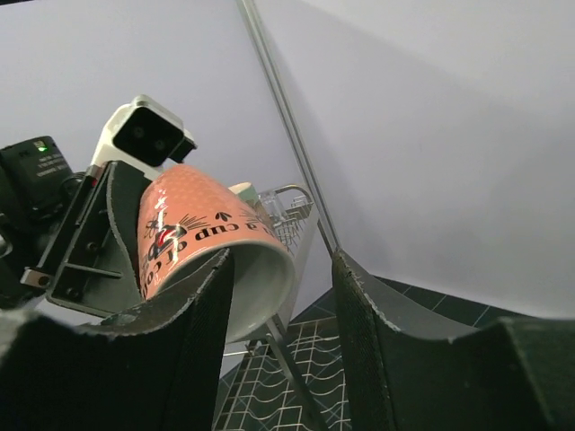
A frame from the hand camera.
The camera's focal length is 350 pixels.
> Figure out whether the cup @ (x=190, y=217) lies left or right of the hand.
I'd say left.
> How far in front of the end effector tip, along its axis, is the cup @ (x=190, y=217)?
About 1.4 cm, forward only.
